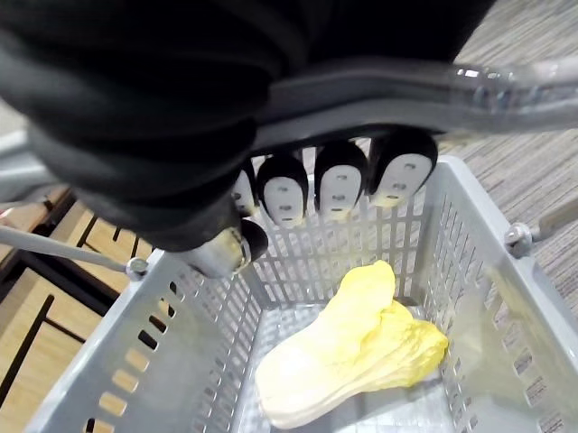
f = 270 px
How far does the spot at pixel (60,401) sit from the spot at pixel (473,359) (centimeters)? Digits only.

26.8

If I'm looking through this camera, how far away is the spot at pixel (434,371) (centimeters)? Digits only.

29.4

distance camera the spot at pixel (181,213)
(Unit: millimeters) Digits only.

63

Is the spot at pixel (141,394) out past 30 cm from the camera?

no

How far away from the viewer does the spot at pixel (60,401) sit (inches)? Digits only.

6.2

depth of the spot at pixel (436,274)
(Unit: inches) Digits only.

10.2

